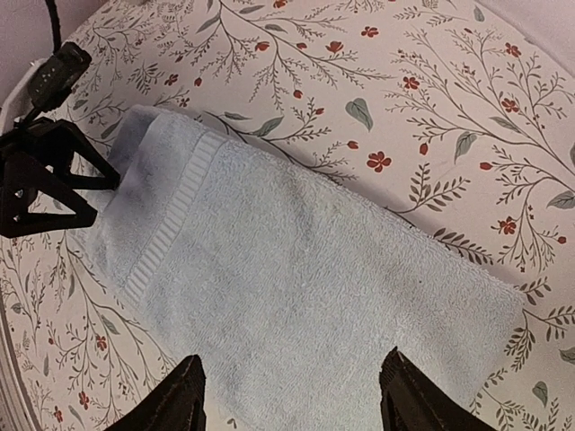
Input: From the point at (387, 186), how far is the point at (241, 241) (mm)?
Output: 110 millimetres
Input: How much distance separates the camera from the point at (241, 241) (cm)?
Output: 21 centimetres
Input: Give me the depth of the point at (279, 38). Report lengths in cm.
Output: 28 centimetres
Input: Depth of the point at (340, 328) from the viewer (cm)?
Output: 18 centimetres
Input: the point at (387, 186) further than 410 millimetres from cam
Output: Nope
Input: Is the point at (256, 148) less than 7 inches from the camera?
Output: Nope
